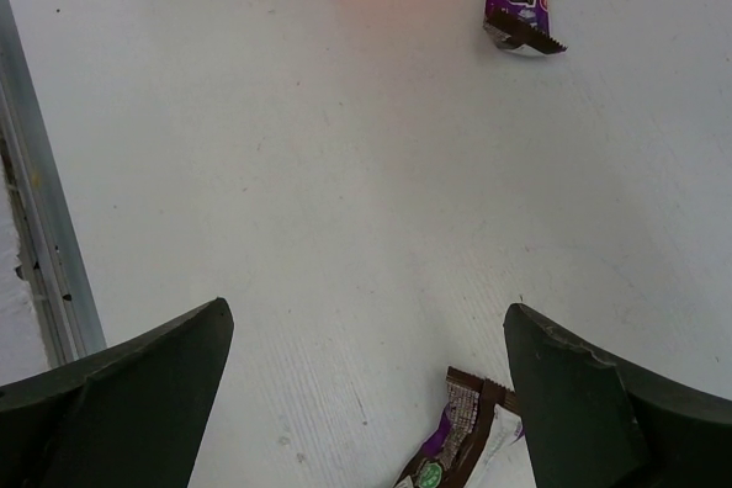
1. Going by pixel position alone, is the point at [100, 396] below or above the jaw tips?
Below.
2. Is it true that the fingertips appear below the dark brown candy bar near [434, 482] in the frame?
No.
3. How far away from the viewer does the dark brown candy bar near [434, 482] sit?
27.2 centimetres.
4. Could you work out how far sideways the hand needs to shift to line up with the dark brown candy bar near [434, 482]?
3.3 centimetres to the right.
